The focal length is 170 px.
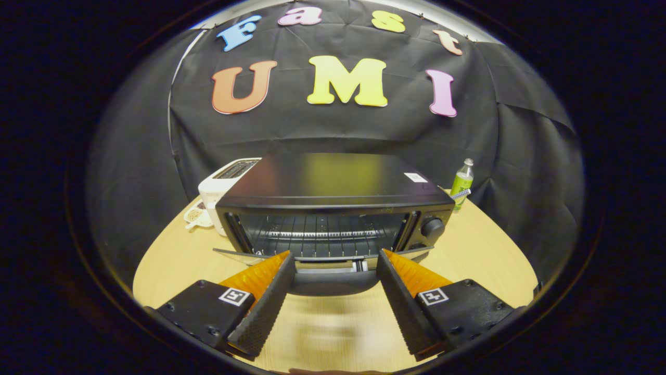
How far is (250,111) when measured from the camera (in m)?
0.610

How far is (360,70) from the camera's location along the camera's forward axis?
59.3 cm

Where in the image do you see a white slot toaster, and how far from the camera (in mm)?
(223, 185), 298 mm

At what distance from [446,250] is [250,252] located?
16.84 inches

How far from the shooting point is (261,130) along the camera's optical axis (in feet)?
2.157

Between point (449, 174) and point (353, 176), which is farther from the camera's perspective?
point (449, 174)

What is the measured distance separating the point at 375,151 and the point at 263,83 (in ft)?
2.140

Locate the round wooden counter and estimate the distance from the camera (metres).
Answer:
(468,250), 0.326 metres

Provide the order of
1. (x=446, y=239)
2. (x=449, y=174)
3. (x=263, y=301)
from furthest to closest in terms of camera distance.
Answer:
(x=449, y=174) → (x=446, y=239) → (x=263, y=301)

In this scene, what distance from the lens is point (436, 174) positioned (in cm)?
81.5

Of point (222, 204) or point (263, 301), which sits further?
point (222, 204)

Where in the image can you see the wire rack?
(322, 234)

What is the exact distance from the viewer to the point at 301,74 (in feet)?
1.890

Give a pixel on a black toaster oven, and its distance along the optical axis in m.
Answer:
[333, 209], 0.189 m

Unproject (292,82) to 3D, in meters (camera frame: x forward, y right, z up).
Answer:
(0.587, -0.202, 0.571)

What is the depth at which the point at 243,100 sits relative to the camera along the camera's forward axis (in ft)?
1.913

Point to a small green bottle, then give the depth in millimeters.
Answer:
(462,183), 424 millimeters

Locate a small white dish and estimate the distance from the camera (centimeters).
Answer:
(196, 216), 39.9 centimeters

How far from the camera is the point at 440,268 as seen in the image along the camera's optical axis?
290 mm

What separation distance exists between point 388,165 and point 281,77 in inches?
27.30

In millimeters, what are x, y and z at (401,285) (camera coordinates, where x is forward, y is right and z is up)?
(88, 41, -66)

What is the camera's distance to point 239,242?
218 millimetres

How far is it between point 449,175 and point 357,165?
2.565 ft
